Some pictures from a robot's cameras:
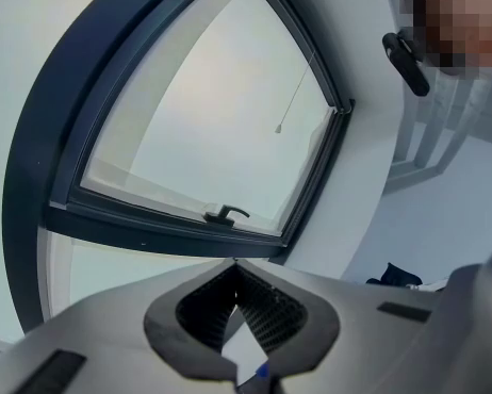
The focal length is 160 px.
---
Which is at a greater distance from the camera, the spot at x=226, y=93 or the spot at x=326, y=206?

The spot at x=326, y=206.

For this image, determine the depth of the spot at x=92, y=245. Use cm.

Roughly 28.7 cm.

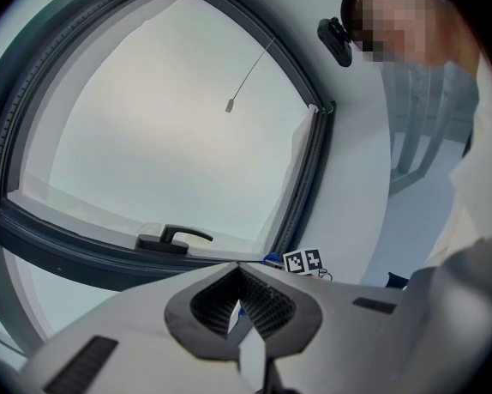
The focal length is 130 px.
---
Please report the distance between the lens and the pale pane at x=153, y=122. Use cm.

Roughly 21.1 cm.

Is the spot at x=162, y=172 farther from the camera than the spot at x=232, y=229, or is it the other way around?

The spot at x=232, y=229.

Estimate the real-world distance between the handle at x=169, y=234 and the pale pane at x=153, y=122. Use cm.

Roughly 24.1 cm.

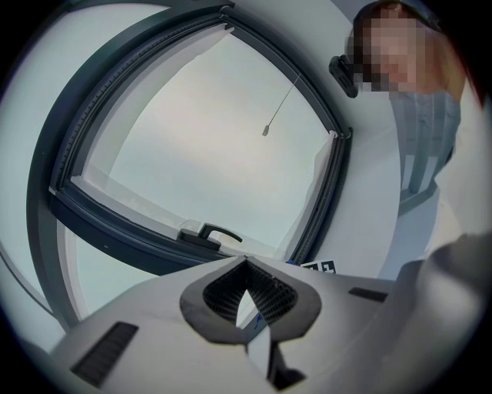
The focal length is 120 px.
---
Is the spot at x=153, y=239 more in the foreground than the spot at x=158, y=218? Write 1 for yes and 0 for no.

1

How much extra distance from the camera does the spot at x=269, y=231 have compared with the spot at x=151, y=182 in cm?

Roughly 17.7 cm.

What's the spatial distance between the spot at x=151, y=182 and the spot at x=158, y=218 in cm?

Roughly 9.4 cm.

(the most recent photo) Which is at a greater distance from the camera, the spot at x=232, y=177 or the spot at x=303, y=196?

The spot at x=303, y=196.

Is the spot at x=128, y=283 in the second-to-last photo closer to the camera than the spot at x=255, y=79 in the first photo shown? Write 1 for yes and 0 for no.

1

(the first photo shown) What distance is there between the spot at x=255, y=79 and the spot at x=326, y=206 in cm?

Roughly 62.5 cm.

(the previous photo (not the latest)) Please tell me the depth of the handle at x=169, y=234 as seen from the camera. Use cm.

Roughly 24.8 cm.

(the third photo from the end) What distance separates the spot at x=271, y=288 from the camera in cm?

Roughly 7.7 cm.

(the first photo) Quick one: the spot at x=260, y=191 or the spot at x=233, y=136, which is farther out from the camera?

The spot at x=260, y=191.

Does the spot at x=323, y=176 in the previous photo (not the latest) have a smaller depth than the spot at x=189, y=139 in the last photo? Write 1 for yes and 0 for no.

0

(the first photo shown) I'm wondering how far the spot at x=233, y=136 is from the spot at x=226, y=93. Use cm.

Roughly 12.7 cm.

